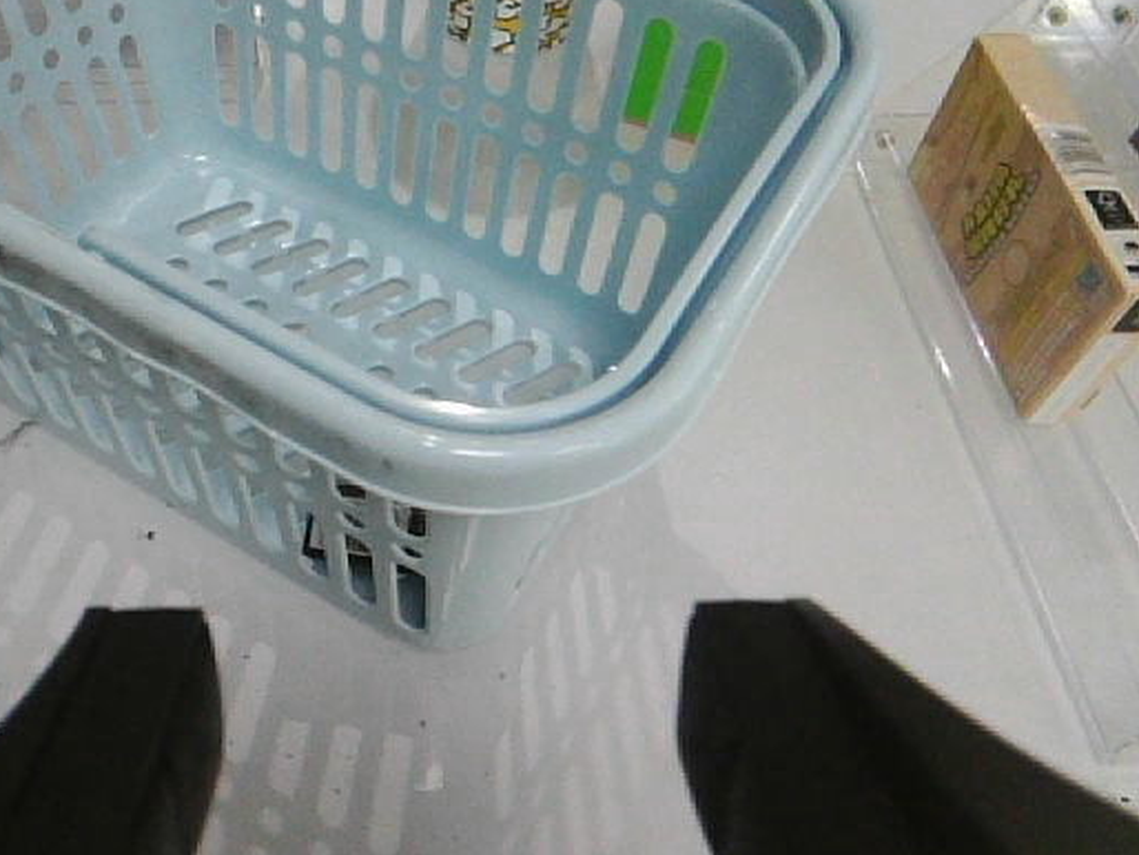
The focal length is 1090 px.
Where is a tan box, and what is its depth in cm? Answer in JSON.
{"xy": [1031, 211], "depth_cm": 45.0}
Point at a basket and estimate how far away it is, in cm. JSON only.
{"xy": [371, 211], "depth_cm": 50.3}
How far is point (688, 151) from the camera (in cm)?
40.4
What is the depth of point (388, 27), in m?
0.43
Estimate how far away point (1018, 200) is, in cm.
45.8
